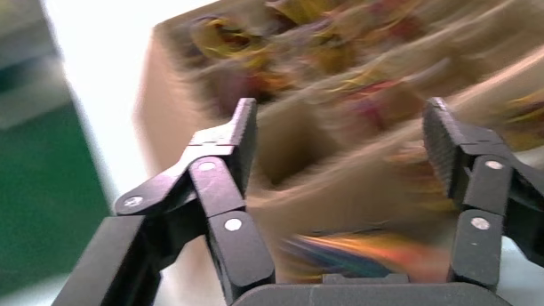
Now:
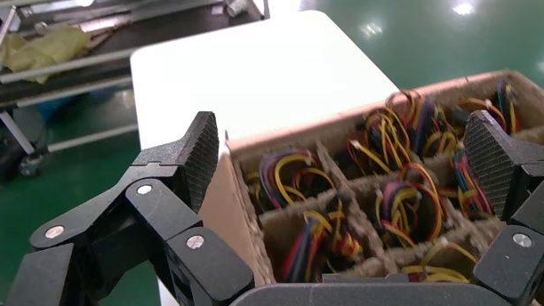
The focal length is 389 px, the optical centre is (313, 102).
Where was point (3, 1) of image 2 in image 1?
out of view
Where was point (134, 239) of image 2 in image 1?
on the gripper
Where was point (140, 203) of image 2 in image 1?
on the gripper
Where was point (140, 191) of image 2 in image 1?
on the gripper
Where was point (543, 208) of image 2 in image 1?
on the gripper
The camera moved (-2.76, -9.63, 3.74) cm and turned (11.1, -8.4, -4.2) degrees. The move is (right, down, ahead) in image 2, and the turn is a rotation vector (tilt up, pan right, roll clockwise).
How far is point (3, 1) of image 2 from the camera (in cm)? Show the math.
Same point in image 1: out of view, so can't triangulate
Estimated depth ≈ 142.2 cm
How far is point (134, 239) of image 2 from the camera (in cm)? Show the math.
Same point in image 1: it moves with the camera, so can't triangulate
Estimated depth ≈ 9.6 cm
